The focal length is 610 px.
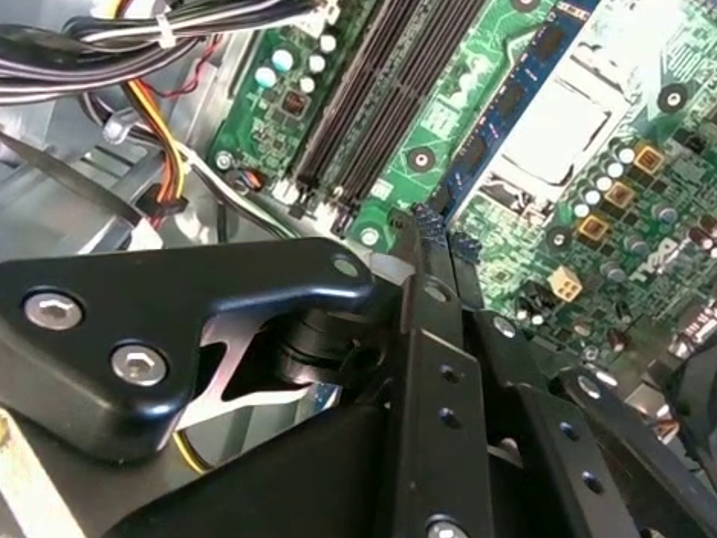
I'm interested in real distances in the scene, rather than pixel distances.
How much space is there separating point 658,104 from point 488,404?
0.637 feet

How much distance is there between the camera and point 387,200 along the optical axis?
273 millimetres

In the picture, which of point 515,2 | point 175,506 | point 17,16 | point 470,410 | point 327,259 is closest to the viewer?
point 175,506

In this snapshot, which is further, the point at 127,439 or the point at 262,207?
the point at 262,207

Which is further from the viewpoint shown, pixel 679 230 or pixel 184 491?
pixel 679 230

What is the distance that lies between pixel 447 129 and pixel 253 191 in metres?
0.089

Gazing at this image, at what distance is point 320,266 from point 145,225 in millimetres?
116

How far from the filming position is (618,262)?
11.05 inches

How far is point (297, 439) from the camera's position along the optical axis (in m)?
0.076

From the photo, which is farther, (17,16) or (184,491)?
(17,16)

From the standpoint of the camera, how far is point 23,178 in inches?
7.85

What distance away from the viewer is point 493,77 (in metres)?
0.243

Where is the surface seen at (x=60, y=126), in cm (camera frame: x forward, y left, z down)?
(22.7, 10.8, -5.2)

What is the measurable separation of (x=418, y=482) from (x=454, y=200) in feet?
0.395

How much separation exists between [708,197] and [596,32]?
9.2cm

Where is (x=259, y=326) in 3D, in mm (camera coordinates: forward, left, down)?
(100, 16, 9)

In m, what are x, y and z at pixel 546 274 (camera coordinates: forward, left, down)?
(0.286, -0.090, 0.003)

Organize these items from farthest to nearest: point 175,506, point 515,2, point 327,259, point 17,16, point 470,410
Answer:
point 17,16
point 515,2
point 327,259
point 470,410
point 175,506

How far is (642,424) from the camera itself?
0.368ft

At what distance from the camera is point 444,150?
259 millimetres

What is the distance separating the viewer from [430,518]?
0.209 feet

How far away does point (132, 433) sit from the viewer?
6.9 cm
